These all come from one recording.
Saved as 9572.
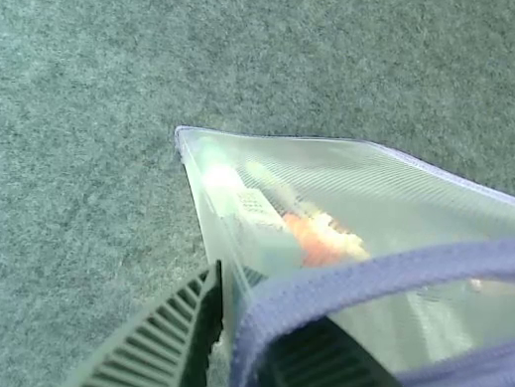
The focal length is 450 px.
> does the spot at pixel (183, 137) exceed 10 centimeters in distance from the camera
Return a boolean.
true
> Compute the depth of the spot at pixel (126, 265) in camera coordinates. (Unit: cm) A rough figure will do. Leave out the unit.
27
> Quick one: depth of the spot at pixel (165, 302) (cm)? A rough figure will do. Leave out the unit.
12
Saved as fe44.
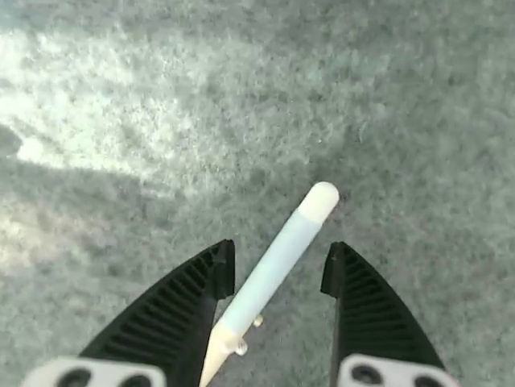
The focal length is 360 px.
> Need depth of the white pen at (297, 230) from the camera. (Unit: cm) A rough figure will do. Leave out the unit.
14
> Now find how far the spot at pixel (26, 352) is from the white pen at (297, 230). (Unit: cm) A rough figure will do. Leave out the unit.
13
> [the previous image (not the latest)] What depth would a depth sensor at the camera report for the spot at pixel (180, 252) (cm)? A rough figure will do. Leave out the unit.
27
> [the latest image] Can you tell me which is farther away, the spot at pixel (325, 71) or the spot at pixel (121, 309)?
spot at pixel (121, 309)
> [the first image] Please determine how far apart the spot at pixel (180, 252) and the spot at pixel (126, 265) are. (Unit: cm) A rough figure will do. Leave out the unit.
3
